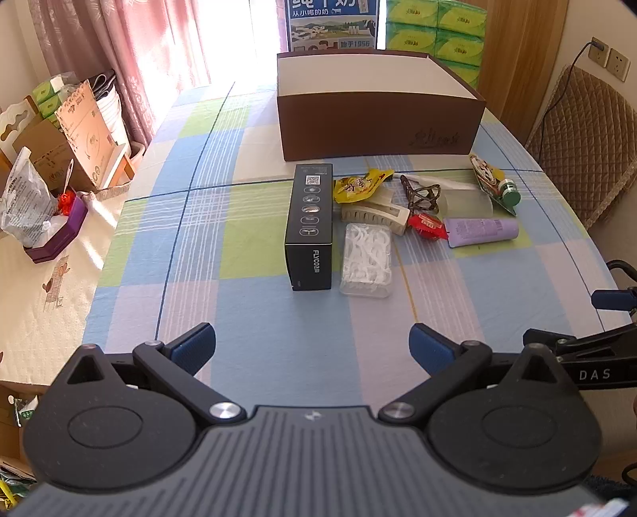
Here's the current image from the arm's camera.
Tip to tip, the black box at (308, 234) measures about 14.4 centimetres.
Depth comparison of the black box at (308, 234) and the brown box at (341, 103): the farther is the brown box.
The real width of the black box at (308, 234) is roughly 4.2 centimetres.
